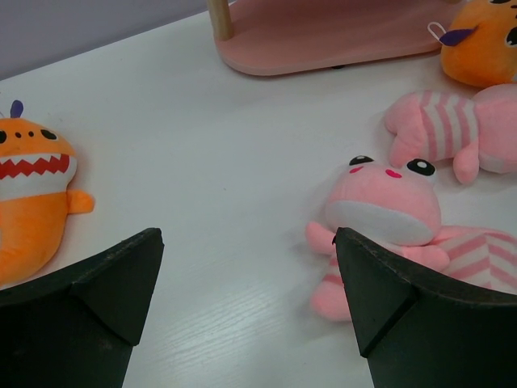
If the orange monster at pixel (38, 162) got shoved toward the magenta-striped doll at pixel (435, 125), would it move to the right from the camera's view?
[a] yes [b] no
a
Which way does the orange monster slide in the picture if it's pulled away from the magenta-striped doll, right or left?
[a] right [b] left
b
